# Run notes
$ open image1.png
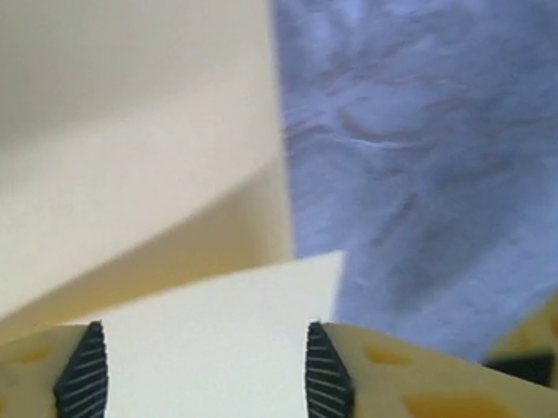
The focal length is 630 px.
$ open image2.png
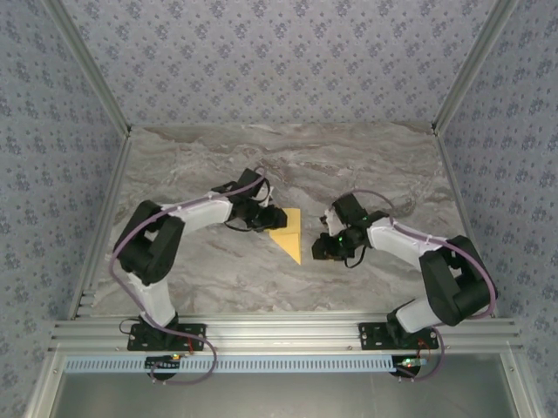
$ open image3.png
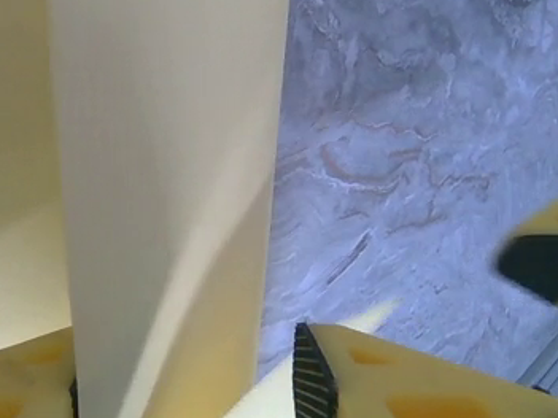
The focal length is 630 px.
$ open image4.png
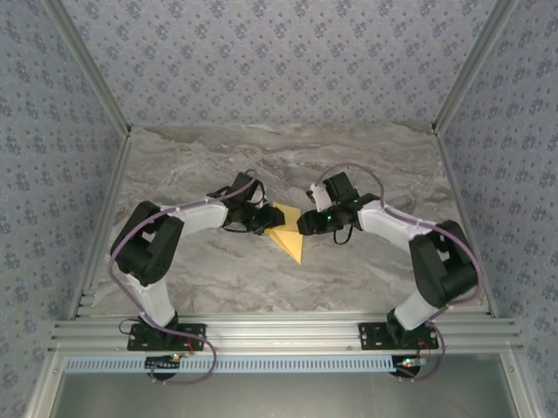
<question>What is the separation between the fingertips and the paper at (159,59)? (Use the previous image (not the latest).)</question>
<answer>~5.6 centimeters.</answer>
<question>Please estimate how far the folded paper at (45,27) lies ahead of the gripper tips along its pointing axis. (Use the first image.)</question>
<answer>~4.4 centimeters.</answer>
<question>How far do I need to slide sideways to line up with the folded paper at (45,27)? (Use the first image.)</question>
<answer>Left by 3.0 centimeters.</answer>
